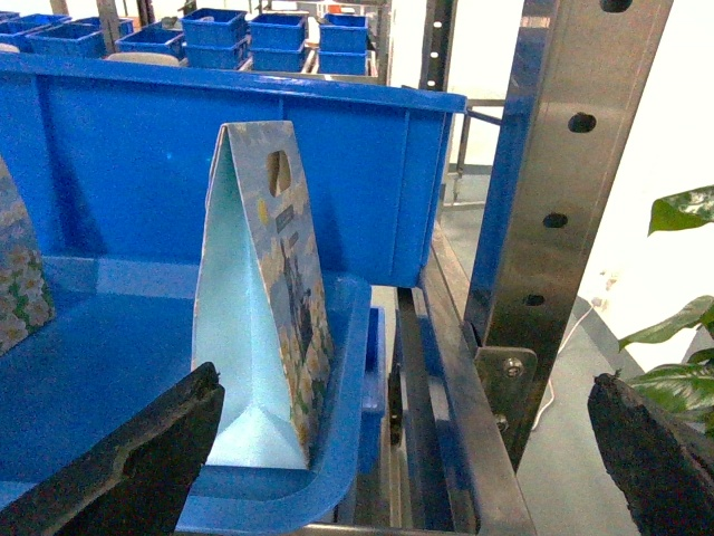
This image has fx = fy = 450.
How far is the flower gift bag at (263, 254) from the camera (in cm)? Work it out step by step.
Real span ≈ 16.4 cm
Opposite edges: (263, 122), (263, 466)
Apparent span = 466 − 122 = 344 px
Distance from the camera = focal length × real span / apparent span = 450 × 16.4 / 344 = 21.5 cm
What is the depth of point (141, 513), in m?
0.071
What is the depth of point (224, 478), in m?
0.222
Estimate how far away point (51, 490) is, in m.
0.063
